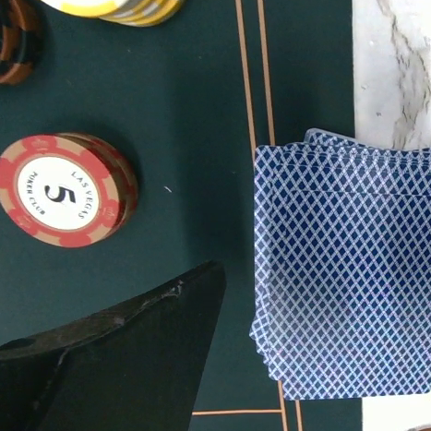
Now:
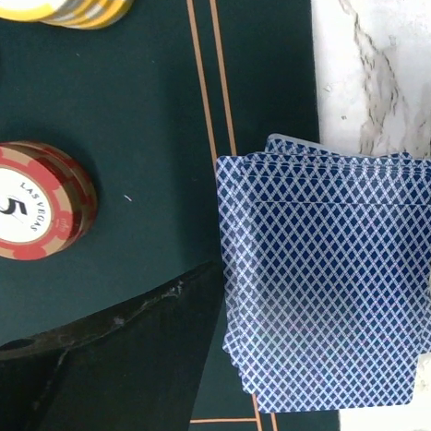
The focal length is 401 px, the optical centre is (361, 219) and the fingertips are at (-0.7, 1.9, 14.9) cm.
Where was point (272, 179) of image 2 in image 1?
[310, 168]
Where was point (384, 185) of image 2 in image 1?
[415, 177]
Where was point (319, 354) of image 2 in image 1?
[345, 342]
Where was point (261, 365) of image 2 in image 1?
[289, 351]
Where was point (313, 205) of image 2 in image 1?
[347, 194]
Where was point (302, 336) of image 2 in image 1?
[329, 323]
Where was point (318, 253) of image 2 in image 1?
[349, 242]
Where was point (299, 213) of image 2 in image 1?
[333, 202]
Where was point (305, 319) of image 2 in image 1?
[332, 307]
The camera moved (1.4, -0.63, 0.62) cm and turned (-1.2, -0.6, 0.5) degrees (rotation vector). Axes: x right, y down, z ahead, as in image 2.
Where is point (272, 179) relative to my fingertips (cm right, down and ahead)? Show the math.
In image 1: (310, 168)
Lens distortion: small
With the camera's turn undone = (310, 168) rotated by (1.2, 0.6, -0.5) degrees = (314, 160)
Shift in x = 314 - 272 = 42 px
Pixels from centre = 314 - 361 = -47 px
Depth = (focal length × move right - pixels from centre × move ahead) / shift = (401 × 1.4 - (-47) × 0.62) / 42 = (561.4 - (-29.14)) / 42 = 590.54 / 42 = 14.1 cm
Right of the camera = (x - centre x) × depth / focal length = (272 - 361) × 14.1 / 401 = -3.1 cm
Down from the camera = (y - centre y) × depth / focal length = (179 - 219) × 14.1 / 401 = -1.4 cm
Offset = (right, down, depth) - fingertips = (-3.1, -1.4, 14.1) - (-0.7, 1.9, 14.9) = (-2.4, -3.3, -0.8) cm
If I closed now, would that point be between the fingertips? no
